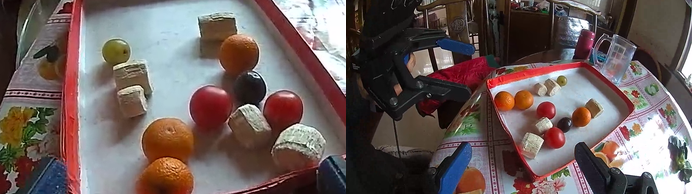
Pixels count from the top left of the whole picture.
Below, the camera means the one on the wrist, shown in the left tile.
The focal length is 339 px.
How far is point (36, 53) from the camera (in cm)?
34.0
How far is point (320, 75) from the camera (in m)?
0.27
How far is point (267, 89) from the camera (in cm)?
28.6
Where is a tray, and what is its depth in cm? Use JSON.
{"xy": [290, 72], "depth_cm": 30.1}
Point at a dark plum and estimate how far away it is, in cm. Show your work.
Pixel: (248, 87)
Edges: (233, 89), (266, 89)
Apparent size = 266 − 233 = 33 px
Actual size ≈ 2.7 cm
Distance = focal length × actual size ÷ apparent size = 339 × 2.7 ÷ 33 = 27.7 cm
